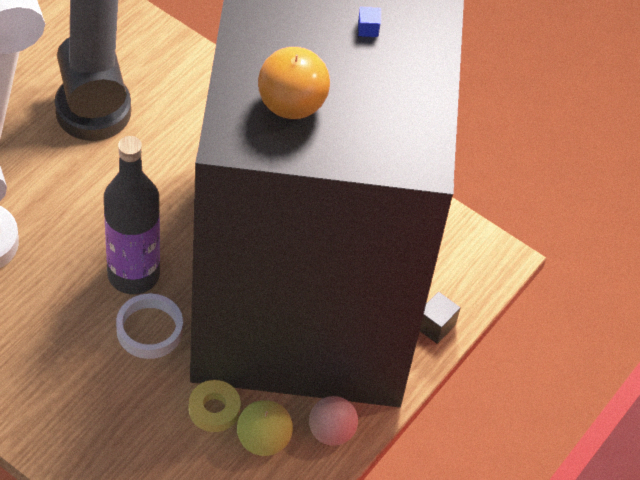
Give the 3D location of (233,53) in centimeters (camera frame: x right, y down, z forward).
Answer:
(-10.4, -22.4, 195.1)

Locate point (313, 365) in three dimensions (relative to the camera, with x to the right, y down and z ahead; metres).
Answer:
(-0.009, 0.169, 2.197)

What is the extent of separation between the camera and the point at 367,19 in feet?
6.45

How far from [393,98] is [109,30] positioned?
0.58 meters

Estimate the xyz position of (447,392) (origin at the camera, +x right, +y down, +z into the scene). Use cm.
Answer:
(26.1, 31.2, 333.4)

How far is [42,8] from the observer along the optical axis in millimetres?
2638

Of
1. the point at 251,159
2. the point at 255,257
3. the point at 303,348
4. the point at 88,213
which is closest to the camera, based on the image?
the point at 251,159

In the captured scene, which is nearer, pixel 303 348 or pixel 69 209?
pixel 303 348

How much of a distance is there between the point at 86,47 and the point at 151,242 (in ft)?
1.03

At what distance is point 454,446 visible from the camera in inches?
128.50

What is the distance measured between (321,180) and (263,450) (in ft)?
1.55

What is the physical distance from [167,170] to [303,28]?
555 mm

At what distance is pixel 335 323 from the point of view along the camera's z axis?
210.6 cm

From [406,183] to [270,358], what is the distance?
1.425ft

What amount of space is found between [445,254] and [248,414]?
0.43 meters

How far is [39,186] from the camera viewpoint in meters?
2.44

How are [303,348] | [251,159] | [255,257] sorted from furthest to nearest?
[303,348]
[255,257]
[251,159]

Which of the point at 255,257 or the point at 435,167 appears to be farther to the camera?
the point at 255,257

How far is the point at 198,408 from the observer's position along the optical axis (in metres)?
2.22

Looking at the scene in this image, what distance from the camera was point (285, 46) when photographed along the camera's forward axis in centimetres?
196.4

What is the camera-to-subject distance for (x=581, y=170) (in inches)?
145.30

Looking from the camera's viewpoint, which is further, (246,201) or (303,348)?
(303,348)

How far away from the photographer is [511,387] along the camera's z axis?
3.35m
